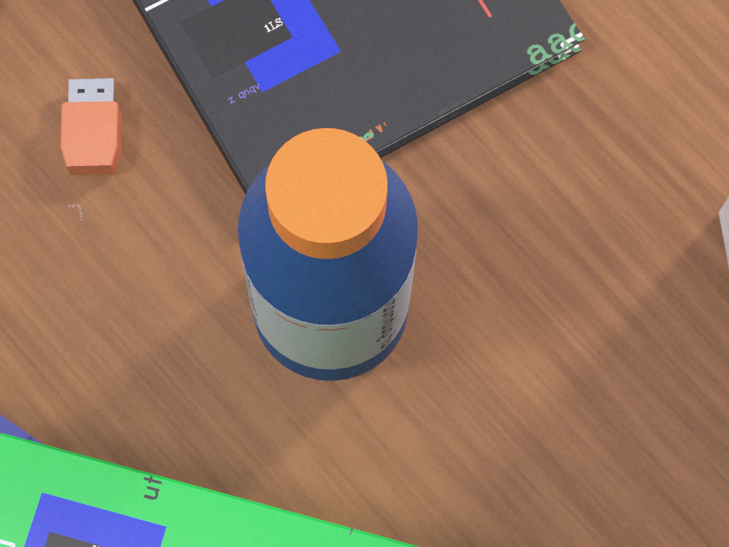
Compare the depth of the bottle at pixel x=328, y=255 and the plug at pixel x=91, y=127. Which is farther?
In terms of distance to the camera, between the bottle at pixel x=328, y=255 and the plug at pixel x=91, y=127 the larger belongs to the plug.
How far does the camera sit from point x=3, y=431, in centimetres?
From the viewpoint of this photo, point x=3, y=431 is 51.4 centimetres away.
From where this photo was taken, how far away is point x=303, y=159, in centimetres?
The photo places point x=303, y=159 at a depth of 42.5 centimetres.
